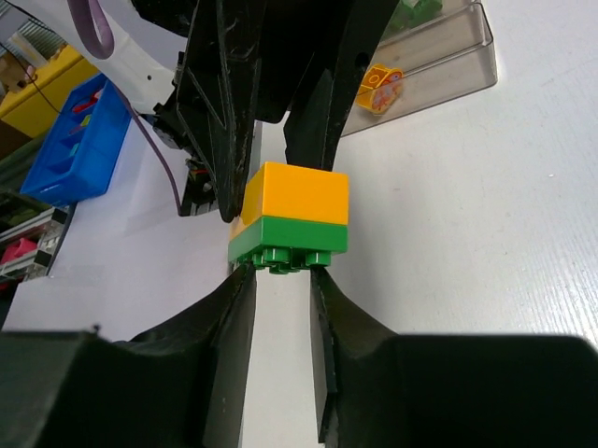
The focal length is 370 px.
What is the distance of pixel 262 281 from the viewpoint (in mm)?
473

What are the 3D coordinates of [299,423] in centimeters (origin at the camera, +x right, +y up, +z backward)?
(0.0, -19.5, -36.5)

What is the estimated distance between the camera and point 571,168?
34.4cm

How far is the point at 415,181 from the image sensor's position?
0.424m

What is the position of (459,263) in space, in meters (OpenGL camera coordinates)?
(0.157, -0.033, -0.357)

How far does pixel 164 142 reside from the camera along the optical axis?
578 mm

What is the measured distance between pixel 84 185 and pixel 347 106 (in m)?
0.793

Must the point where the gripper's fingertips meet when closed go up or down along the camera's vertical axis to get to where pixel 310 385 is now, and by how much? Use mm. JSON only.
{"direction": "down", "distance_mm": 145}

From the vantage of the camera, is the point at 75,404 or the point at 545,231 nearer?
the point at 75,404

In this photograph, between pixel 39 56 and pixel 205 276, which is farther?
pixel 39 56

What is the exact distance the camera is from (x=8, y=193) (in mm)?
2585

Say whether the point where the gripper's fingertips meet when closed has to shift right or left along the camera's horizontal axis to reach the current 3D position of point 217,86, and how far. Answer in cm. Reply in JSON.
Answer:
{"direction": "left", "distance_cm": 3.3}

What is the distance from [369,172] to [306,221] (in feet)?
1.173

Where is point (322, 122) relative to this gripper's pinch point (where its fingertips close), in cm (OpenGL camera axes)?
(1.7, 6.6, -1.8)

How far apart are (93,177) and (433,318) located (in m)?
0.761

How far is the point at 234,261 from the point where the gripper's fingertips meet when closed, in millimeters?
21

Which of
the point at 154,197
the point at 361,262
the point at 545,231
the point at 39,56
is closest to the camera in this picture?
the point at 545,231

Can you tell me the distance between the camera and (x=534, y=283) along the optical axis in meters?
0.317

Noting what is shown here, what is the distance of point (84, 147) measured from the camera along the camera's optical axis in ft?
2.597

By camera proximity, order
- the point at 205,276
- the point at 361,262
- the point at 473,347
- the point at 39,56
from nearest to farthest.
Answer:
1. the point at 473,347
2. the point at 361,262
3. the point at 205,276
4. the point at 39,56

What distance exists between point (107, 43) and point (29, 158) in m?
3.761

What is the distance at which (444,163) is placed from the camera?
0.416 m

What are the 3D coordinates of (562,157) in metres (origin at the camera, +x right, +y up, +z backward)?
(0.256, 0.071, -0.352)

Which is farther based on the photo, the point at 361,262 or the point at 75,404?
the point at 361,262

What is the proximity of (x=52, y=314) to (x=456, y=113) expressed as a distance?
771 mm

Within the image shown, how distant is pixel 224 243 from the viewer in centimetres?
53.6

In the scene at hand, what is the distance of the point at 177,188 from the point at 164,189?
39 mm
